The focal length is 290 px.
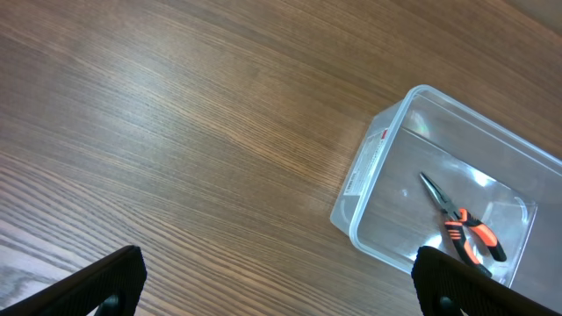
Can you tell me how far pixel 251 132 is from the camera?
361 mm

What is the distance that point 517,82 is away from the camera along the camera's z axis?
1.418 feet

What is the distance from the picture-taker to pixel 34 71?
326 mm

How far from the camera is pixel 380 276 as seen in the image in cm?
37.7

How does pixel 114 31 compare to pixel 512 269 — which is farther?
pixel 512 269

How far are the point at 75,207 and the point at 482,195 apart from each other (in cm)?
53.3

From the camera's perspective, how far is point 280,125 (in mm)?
368

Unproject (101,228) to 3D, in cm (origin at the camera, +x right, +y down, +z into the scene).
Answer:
(-20.7, 8.0, 32.6)

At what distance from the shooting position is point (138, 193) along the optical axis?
1.097 ft

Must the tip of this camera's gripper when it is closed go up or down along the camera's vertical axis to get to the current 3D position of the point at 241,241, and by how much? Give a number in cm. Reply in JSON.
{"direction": "down", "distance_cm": 6.8}

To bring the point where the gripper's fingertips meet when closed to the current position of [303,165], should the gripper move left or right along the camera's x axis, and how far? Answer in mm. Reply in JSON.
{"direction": "right", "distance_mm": 30}

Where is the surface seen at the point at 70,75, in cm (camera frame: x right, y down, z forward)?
(-24.7, -9.9, 33.1)

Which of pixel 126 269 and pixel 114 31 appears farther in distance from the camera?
pixel 114 31

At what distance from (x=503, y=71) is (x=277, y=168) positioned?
378mm

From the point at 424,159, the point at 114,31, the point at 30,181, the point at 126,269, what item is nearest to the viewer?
the point at 126,269

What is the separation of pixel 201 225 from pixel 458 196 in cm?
35.4

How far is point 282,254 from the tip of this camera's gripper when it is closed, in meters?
0.276

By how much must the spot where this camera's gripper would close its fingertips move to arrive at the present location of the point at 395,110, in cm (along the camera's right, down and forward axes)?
(12.2, -8.5, 20.7)

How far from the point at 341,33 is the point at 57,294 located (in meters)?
0.408

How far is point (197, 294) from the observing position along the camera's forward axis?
0.338 m

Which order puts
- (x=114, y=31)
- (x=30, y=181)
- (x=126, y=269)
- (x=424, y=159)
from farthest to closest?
(x=424, y=159) > (x=114, y=31) > (x=30, y=181) > (x=126, y=269)

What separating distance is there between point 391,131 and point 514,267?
321mm

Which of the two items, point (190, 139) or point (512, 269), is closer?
point (190, 139)

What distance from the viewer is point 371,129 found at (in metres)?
0.361

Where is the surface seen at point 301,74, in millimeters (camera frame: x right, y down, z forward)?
(27, -112, 377)

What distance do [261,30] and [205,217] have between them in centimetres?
25.0

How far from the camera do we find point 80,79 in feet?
1.092
